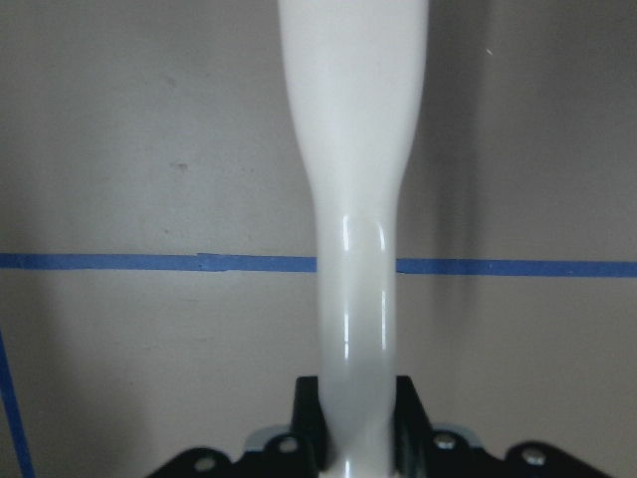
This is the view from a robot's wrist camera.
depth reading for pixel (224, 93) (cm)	24
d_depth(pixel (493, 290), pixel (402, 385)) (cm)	12
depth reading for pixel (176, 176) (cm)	25
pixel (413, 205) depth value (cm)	26
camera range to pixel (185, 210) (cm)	26
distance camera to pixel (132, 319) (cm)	28
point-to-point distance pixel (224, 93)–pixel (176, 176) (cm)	5
